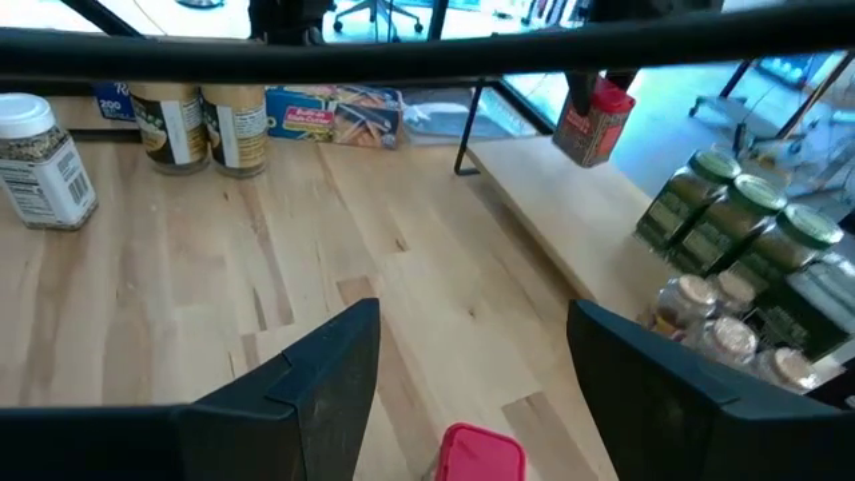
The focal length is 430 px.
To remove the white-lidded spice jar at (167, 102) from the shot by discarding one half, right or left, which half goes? Left.
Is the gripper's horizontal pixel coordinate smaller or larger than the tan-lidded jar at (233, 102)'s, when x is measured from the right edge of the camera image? Smaller.
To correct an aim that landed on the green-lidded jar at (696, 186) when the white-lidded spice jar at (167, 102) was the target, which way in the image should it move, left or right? Left.
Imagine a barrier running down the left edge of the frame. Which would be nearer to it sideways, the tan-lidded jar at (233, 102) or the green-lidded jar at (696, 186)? The tan-lidded jar.
